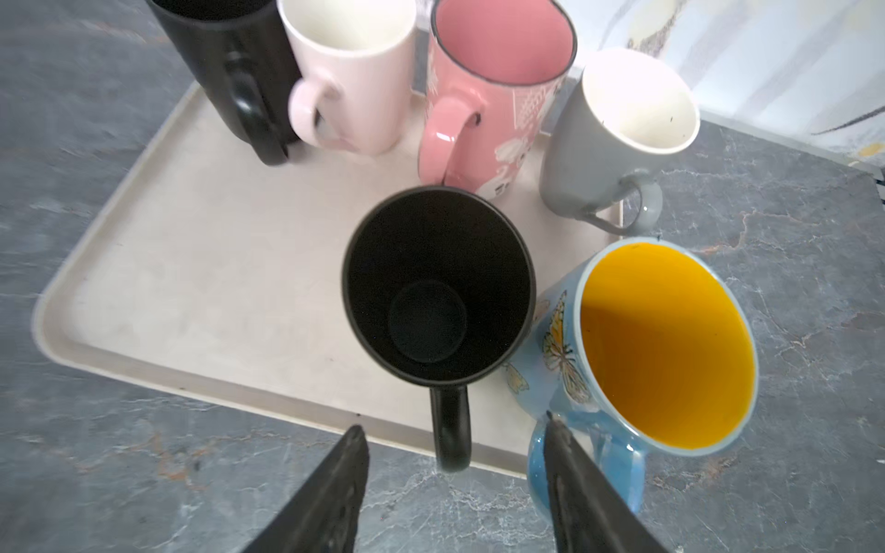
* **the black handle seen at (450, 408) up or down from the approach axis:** down
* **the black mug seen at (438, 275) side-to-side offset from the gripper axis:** 9 millimeters left
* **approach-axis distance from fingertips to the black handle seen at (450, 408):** 32 millimeters
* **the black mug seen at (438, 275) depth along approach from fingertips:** 137 millimeters
